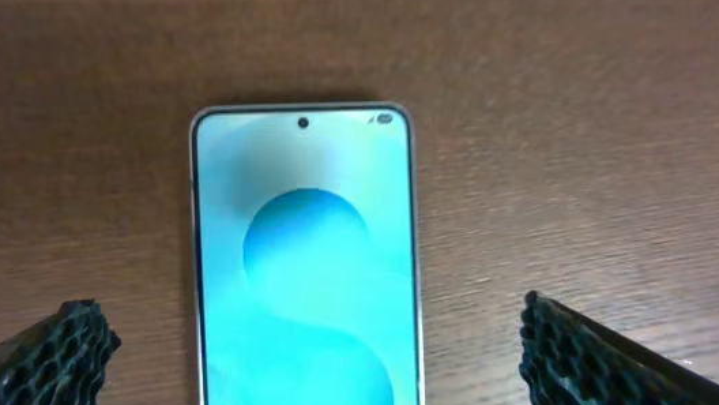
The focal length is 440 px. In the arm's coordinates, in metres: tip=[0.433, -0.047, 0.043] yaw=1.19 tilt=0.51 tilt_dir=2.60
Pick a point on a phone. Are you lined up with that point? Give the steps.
Phone: at (305, 186)
Going straight down, the gripper lands at: (303, 279)
Error right in the image ≈ 0.000 m
Error up in the image ≈ 0.029 m
Image right, in the arm's axes = (cos(yaw), sin(yaw)) = (cos(1.19), sin(1.19)) = (0.372, 0.928)
Image up, in the arm's axes = (-sin(yaw), cos(yaw)) = (-0.928, 0.372)
Move = error right * image right + error up * image up = 0.000 * (0.372, 0.928) + 0.029 * (-0.928, 0.372) = (-0.027, 0.011) m
Goal = tip + move = (0.433, -0.047) + (-0.027, 0.011) = (0.406, -0.036) m
Distance to move = sqrt((-0.027)^2 + 0.011^2) = 0.029 m
Lined up (within 0.02 m)? 0.029 >= 0.02, so no
